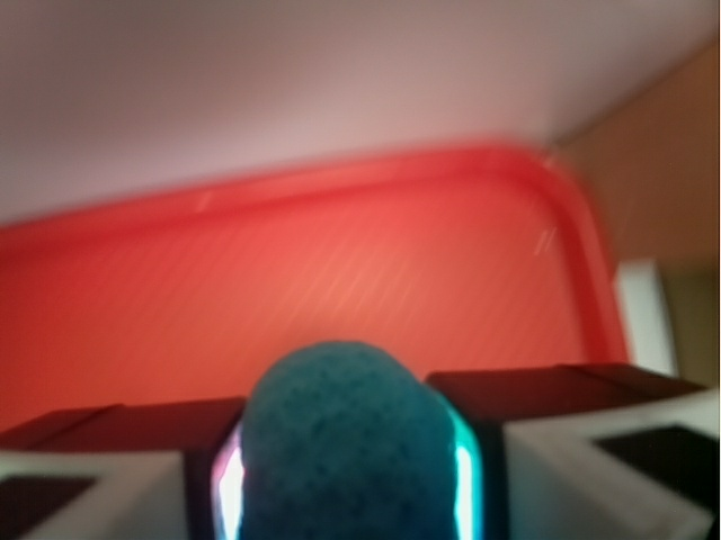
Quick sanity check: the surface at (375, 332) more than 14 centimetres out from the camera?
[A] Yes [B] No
A
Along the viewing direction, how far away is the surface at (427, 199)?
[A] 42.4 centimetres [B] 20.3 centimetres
B
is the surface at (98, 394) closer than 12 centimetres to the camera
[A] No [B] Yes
A
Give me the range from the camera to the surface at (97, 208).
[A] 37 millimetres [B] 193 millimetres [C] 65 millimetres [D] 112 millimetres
B
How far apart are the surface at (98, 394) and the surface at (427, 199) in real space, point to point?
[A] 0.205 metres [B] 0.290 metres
A
